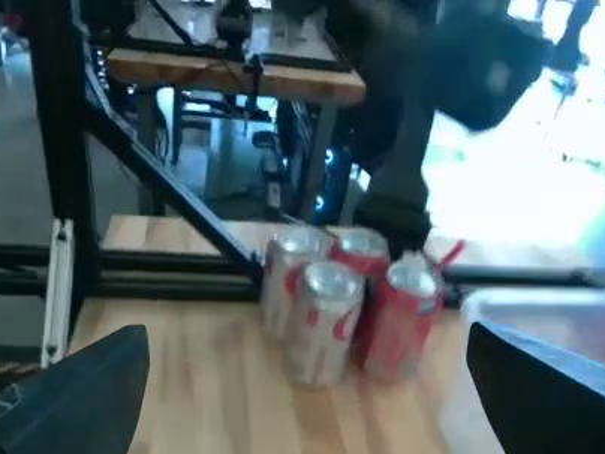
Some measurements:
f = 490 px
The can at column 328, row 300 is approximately 6.0 cm in width.
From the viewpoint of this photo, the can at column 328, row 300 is 44.4 cm away.
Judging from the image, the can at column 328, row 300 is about 13.2 cm long.
